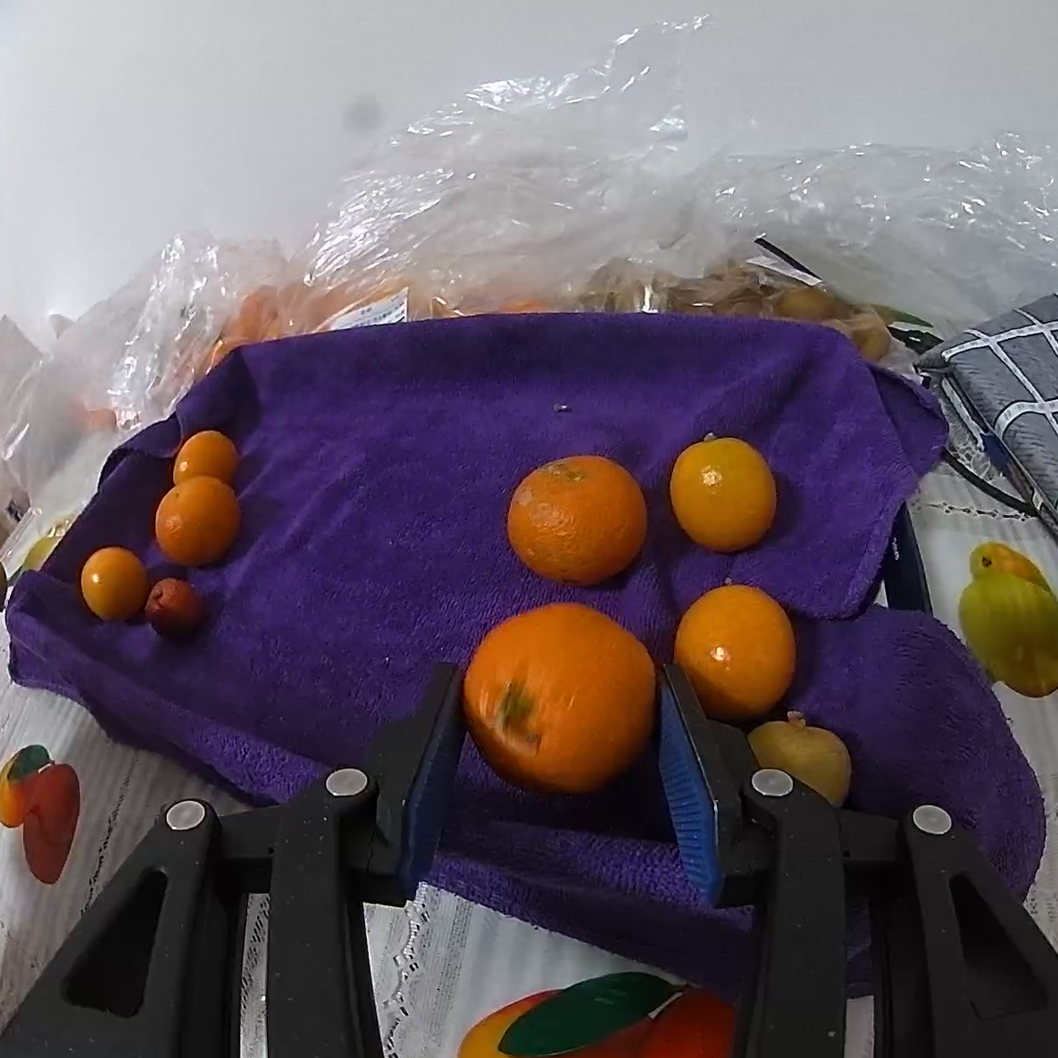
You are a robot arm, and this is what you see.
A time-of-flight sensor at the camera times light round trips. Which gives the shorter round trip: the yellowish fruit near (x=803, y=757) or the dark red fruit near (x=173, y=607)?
the yellowish fruit
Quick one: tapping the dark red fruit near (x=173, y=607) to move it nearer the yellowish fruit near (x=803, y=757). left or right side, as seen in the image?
left
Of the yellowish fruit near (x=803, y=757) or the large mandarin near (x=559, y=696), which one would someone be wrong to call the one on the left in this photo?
the yellowish fruit
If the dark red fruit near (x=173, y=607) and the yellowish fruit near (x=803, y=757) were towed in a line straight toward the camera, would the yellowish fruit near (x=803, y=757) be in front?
yes
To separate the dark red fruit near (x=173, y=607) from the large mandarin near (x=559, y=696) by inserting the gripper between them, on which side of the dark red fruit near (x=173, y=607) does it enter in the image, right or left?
right
